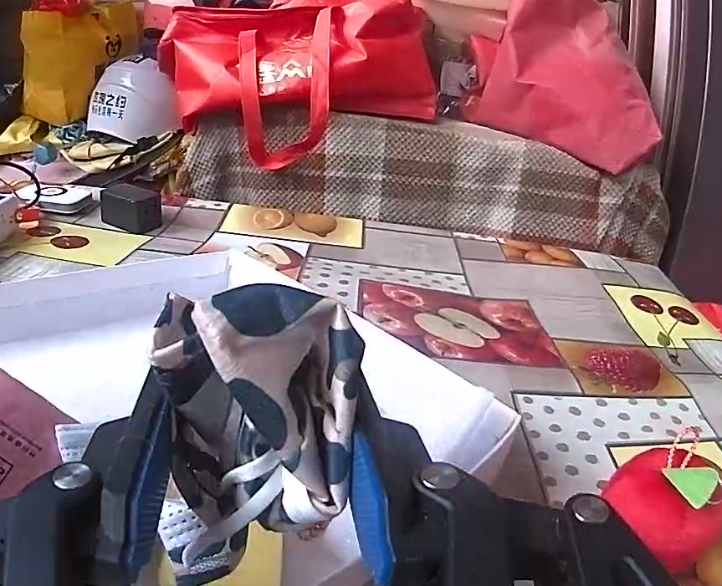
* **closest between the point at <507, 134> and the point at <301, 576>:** The point at <301, 576>.
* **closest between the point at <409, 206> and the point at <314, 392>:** The point at <314, 392>.
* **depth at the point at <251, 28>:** 66.4 cm.
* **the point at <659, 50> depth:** 69.8 cm.
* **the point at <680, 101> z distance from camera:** 67.8 cm.
